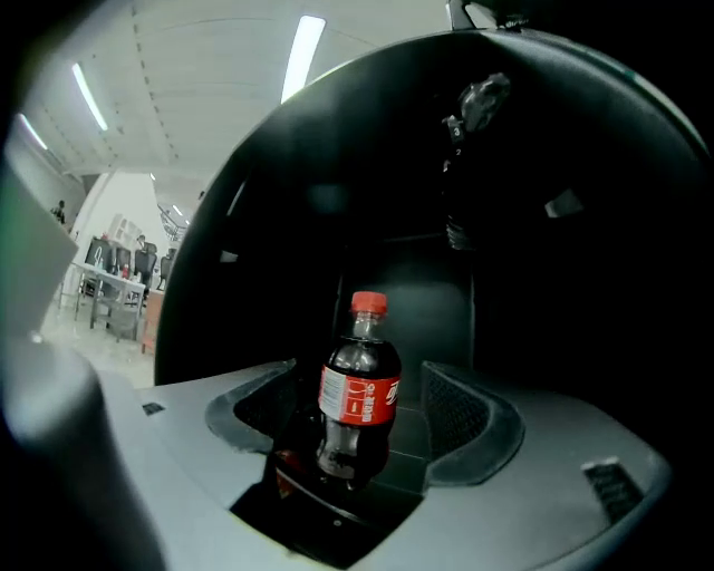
Input: Depth of the point at column 360, row 143 minus depth of the point at column 365, row 355? Answer in millimeters. Number only.
Output: 79
Input: How far do you reckon the soda bottle @ column 358, row 390 is from the point at column 360, row 143? Answer in millimeters. Number only.
Output: 233
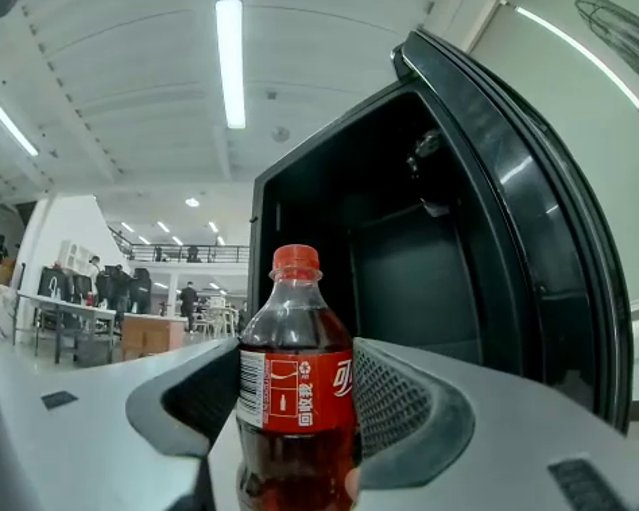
Input: Depth of the point at column 449, row 130 minus depth of the point at column 317, row 398? Answer in millimeters. Number only.
Output: 84
Input: How far do you reckon the soda bottle @ column 295, row 402 is from the point at column 225, row 178? Answer in millimeters. Number only.
Output: 3346
